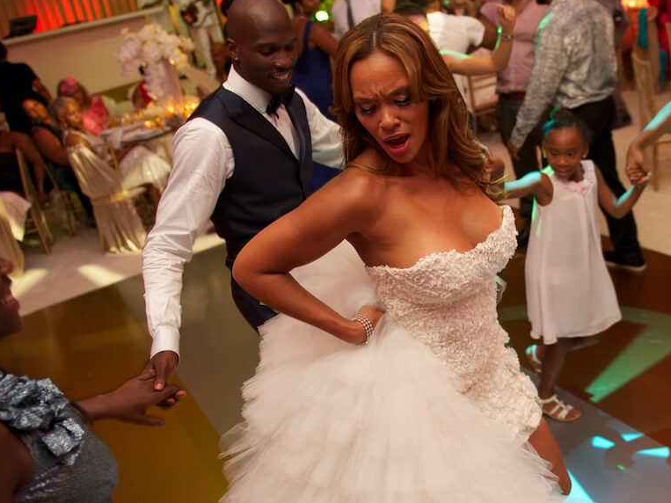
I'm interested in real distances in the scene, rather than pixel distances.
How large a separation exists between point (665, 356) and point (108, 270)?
4554 millimetres

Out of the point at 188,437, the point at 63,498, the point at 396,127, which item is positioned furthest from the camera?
the point at 188,437

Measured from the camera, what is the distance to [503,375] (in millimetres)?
1900

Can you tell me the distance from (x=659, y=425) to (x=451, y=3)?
11.9 ft

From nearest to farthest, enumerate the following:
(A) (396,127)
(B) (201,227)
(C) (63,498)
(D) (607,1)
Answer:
1. (C) (63,498)
2. (A) (396,127)
3. (B) (201,227)
4. (D) (607,1)

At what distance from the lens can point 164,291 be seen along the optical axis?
2089mm

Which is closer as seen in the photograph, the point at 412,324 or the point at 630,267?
the point at 412,324

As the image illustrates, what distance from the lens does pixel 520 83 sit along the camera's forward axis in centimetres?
432

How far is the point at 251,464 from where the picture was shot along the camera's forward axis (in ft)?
5.82

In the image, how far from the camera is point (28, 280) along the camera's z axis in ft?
20.5

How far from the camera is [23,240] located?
22.7 feet

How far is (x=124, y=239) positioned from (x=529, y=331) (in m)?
4.06

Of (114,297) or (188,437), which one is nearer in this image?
(188,437)

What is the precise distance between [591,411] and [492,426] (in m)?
1.49

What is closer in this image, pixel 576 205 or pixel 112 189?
pixel 576 205

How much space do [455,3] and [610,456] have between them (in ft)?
12.4

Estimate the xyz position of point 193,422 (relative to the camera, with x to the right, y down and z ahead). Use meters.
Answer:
(-0.71, 0.87, 3.67)

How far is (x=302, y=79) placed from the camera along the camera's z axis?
4.38 metres

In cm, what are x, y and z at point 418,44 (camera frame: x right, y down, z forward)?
(20, -50, 165)

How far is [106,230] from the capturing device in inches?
254

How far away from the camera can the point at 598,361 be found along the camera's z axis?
331 cm

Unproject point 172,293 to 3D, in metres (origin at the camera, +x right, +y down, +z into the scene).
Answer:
(-0.47, 0.12, 2.10)

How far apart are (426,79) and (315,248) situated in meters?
0.49
